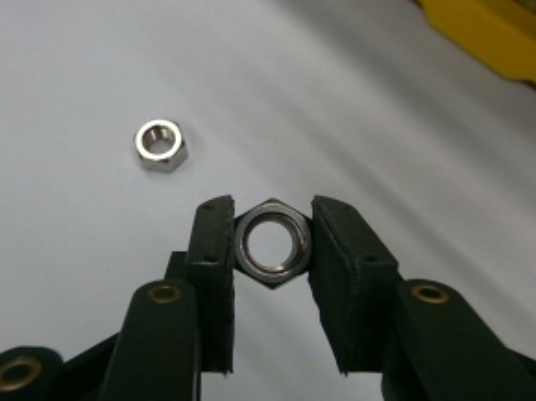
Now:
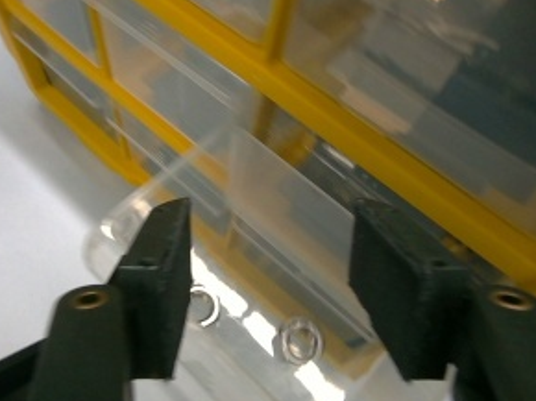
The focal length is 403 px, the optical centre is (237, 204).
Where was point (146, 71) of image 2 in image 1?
out of view
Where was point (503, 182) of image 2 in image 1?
out of view
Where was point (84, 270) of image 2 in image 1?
[207, 8]
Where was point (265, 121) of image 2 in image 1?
out of view
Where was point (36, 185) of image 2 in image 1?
out of view
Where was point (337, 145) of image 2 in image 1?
out of view
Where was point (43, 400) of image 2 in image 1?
on the gripper
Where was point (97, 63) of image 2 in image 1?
out of view
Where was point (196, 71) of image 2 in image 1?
out of view
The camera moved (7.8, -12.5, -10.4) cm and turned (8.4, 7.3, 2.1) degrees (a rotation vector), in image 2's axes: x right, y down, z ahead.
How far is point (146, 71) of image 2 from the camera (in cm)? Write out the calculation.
Match in image 1: out of view, so can't triangulate
Depth ≈ 22.9 cm
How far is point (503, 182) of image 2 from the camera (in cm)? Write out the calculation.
Match in image 1: out of view, so can't triangulate
Depth ≈ 12.3 cm
